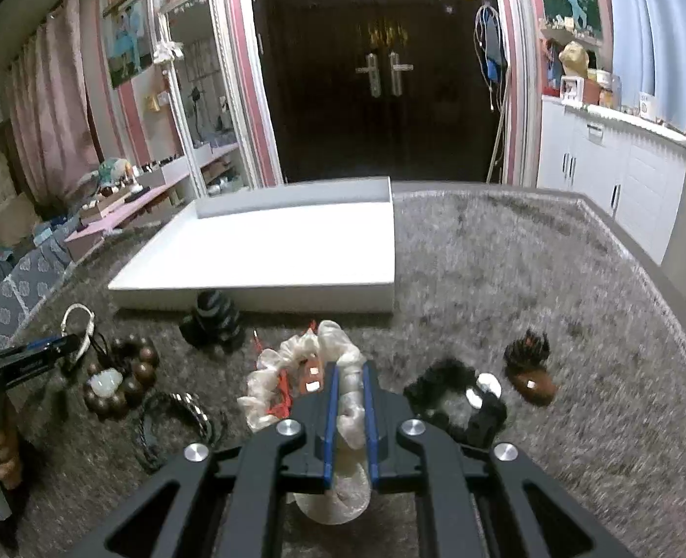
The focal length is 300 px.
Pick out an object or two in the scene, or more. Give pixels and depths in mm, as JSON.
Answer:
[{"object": "brown clip", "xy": [531, 381], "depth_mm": 166}, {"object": "white tray", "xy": [273, 249], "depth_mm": 358}, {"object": "pearly white scrunchie", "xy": [332, 337], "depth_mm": 150}, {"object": "black scrunchie", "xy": [450, 381], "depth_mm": 178}]

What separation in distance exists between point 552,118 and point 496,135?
0.492 meters

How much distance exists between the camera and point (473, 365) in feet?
0.639

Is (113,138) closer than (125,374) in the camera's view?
No

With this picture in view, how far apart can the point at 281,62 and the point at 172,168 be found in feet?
2.964

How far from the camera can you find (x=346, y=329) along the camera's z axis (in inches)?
9.48

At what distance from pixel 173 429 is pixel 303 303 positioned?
0.149 metres

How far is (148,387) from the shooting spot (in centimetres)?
20.5

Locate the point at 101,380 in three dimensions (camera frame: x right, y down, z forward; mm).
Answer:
(-217, 87, 194)

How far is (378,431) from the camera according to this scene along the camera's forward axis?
0.072 meters

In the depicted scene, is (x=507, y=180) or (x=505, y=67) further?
(x=507, y=180)

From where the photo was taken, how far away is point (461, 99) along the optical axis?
57.14 inches

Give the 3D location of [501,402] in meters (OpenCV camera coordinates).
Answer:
(0.097, 0.075, 0.155)

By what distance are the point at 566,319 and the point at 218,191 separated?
2229mm

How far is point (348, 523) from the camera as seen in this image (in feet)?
0.393

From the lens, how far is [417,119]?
1587 millimetres

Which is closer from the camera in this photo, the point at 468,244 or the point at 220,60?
the point at 468,244

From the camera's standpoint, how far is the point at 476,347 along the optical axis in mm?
206
